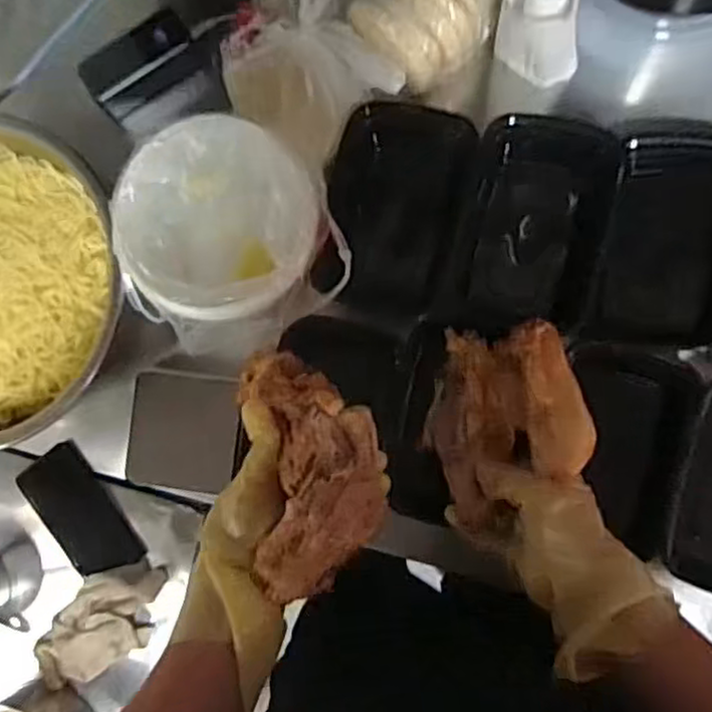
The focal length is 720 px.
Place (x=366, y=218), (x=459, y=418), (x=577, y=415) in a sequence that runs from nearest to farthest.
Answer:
1. (x=577, y=415)
2. (x=459, y=418)
3. (x=366, y=218)

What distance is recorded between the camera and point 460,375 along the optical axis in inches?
26.88

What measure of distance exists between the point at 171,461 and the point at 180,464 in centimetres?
1.1

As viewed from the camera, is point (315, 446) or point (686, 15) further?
point (686, 15)

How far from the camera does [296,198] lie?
66.6 cm

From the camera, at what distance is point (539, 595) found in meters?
0.575

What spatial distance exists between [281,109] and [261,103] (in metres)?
0.034

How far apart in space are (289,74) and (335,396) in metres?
0.375

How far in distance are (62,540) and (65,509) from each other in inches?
1.44

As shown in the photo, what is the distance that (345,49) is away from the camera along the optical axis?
75.0cm

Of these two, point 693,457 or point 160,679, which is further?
point 693,457

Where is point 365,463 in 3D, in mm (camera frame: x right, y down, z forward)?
(6, 85, 559)

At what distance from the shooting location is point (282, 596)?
1.750ft

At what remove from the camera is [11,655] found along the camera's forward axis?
2.972 feet

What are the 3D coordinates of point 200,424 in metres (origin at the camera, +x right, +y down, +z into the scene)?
(-0.181, 0.080, 0.815)

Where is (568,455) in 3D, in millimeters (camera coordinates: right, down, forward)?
(177, 84, 605)

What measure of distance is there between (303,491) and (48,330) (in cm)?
40.5

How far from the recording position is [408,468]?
0.759 meters

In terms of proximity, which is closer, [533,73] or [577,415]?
[577,415]

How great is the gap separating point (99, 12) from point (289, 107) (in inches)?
13.89

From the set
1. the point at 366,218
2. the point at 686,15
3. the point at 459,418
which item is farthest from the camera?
the point at 366,218

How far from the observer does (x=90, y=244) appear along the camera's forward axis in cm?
79.4

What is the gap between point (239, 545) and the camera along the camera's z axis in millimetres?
563
